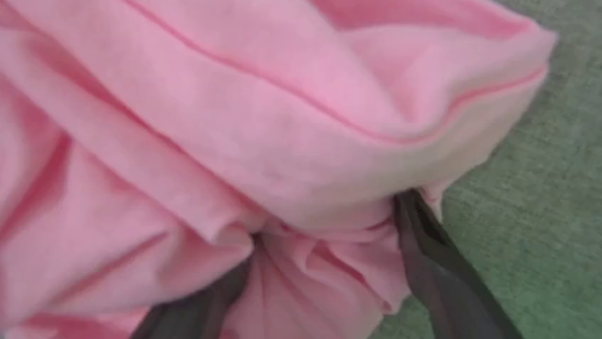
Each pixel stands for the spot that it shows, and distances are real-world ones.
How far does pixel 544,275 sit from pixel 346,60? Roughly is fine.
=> around 7 cm
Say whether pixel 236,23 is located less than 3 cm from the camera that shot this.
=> no
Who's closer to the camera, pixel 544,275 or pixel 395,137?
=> pixel 395,137
